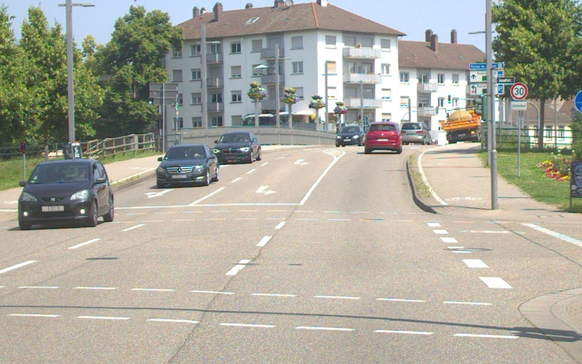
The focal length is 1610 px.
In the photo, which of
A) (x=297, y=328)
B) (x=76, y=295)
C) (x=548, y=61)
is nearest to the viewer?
(x=297, y=328)

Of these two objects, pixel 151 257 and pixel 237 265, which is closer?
pixel 237 265

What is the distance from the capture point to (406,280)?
64.1ft

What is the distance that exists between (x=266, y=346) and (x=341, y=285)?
6.22m

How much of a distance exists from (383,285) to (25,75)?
45.5 m

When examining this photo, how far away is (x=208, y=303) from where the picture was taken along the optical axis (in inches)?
635

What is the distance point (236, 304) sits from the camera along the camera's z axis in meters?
16.1

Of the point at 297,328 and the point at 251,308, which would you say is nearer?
the point at 297,328

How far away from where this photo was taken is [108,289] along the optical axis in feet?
58.8

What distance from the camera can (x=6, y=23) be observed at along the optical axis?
6364 cm

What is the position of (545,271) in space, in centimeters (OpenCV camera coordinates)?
(330, 116, 2088)

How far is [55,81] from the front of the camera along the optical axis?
213ft

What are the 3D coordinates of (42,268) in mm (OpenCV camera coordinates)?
(-3253, 1122, 21311)

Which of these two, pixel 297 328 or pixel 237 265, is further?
pixel 237 265

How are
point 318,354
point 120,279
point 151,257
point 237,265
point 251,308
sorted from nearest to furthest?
1. point 318,354
2. point 251,308
3. point 120,279
4. point 237,265
5. point 151,257

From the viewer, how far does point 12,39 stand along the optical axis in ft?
205

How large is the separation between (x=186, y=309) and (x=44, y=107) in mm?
48148

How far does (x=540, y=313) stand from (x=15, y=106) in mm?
47434

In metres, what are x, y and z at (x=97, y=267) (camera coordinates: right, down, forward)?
(-2.54, 1.11, 21.27)

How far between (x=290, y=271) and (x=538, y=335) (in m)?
7.41

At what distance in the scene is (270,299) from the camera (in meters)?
16.8

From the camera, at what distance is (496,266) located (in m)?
21.8

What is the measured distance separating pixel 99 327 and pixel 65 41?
58895 millimetres
